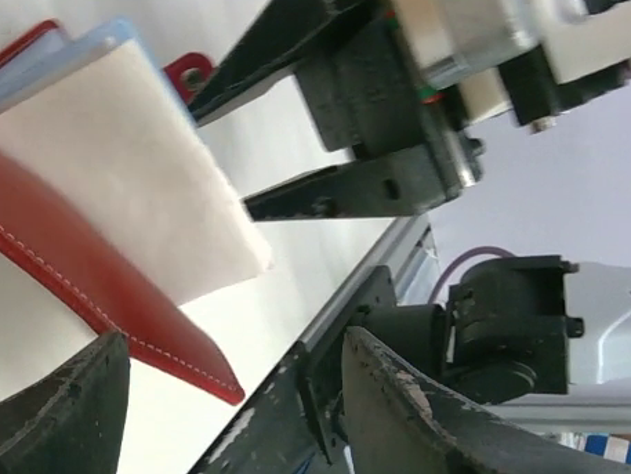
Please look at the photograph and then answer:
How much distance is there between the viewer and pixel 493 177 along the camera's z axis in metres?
0.694

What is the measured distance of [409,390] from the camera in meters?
0.103

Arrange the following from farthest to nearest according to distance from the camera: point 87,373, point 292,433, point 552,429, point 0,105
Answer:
point 552,429, point 292,433, point 0,105, point 87,373

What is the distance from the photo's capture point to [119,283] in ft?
0.555

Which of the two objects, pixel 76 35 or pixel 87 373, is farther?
pixel 76 35

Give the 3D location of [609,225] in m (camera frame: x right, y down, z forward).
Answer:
(0.303, -0.010, 0.663)

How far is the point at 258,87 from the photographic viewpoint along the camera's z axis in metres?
0.228

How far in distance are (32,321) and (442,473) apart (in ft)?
0.547

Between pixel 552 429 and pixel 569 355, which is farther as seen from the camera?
pixel 552 429

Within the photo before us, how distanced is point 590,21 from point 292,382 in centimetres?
27.5

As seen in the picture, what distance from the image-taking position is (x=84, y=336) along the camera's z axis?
0.713ft

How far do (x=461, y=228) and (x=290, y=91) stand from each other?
0.373 meters

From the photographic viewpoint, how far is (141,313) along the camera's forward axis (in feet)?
0.552

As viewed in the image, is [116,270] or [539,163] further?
[539,163]

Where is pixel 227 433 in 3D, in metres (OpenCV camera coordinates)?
(-0.045, 0.100, 0.296)

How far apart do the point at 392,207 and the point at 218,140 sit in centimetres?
15.2

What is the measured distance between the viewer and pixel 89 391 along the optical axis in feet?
0.335

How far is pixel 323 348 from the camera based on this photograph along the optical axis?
0.396 m

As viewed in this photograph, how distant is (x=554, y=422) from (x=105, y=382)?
1.957 ft

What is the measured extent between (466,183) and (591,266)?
234mm

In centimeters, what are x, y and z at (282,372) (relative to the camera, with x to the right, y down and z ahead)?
(-2.1, 8.1, 35.5)

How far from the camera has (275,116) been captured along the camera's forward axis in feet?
1.284

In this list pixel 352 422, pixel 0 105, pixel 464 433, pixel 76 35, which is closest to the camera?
pixel 464 433
